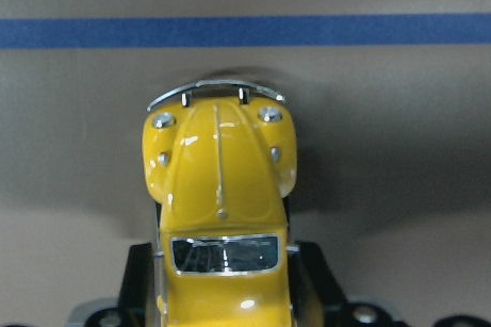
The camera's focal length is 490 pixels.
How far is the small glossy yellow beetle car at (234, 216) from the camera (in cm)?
13.9
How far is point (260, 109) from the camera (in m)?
0.149
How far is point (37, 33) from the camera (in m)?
0.168
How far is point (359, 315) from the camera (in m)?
0.113
